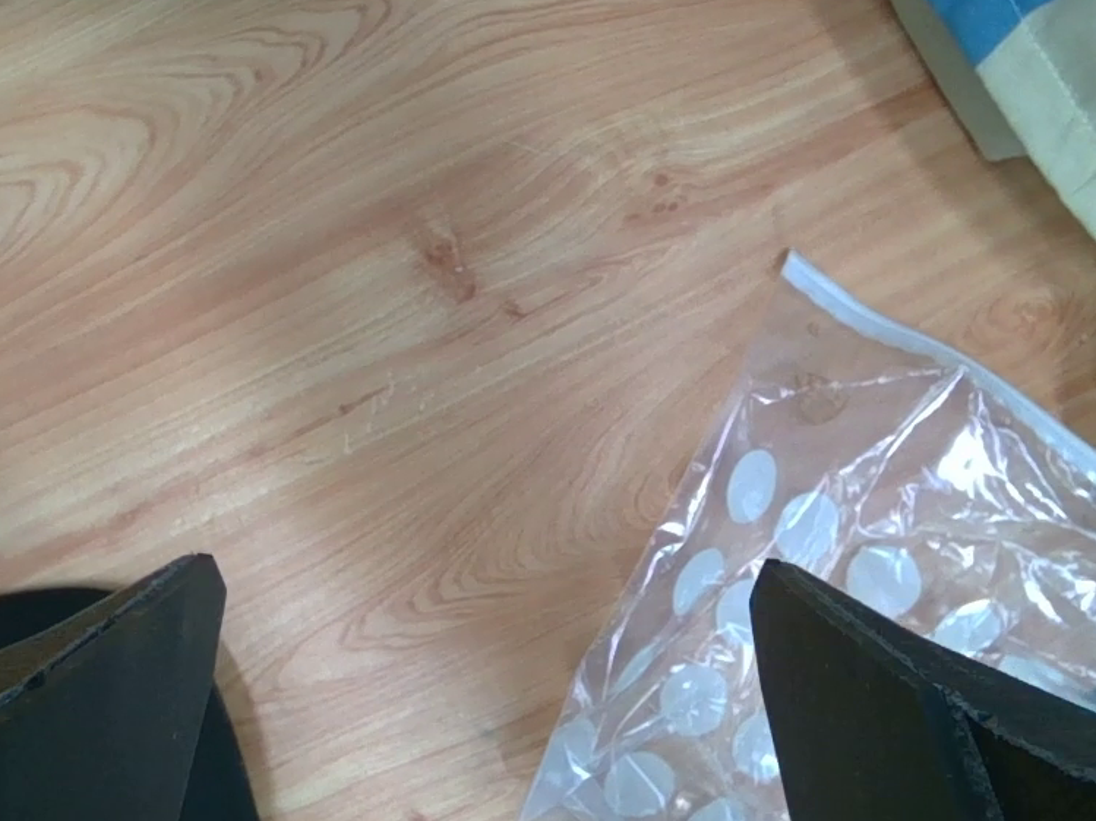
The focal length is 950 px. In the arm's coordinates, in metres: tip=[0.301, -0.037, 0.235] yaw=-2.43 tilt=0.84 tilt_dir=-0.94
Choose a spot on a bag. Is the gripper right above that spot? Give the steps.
Bag: at (884, 470)
Where the gripper would land: (437, 490)
Gap right in the image ≈ 0.187 m
Gap up in the image ≈ 0.009 m
Image right, in the arm's axes = (cos(yaw), sin(yaw)) = (cos(-2.43), sin(-2.43)) = (-0.757, -0.653)
Image up, in the arm's axes = (-sin(yaw), cos(yaw)) = (0.653, -0.757)
Move = gap right · image right + gap up · image up = 0.187 · (-0.757, -0.653) + 0.009 · (0.653, -0.757) = (-0.136, -0.129) m
Target = tip + move = (0.301, -0.037) + (-0.136, -0.129) = (0.165, -0.166) m
Length of the move = √((-0.136)² + (-0.129)²) = 0.187 m
Lined up (within 0.02 m)? 0.187 ≥ 0.02, so no
